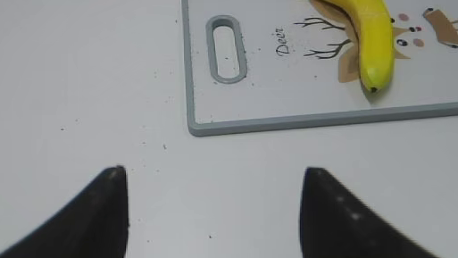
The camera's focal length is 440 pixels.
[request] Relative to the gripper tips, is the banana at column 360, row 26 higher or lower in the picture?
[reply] In the picture, the banana at column 360, row 26 appears higher than the gripper tips.
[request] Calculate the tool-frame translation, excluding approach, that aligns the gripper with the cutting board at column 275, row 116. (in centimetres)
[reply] Move the gripper 6.5 cm to the right and 10.8 cm down.
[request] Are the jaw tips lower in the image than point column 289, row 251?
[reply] No.
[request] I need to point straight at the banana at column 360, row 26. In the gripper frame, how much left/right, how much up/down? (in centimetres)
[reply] The in-plane displacement from the gripper axis to the banana at column 360, row 26 amounts to 16.1 cm to the right and 3.7 cm down.
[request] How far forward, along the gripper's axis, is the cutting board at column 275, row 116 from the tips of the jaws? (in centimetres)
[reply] It's 28.6 cm.
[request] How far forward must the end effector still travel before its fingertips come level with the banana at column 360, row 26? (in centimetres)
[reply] I'd say 35.9 cm.
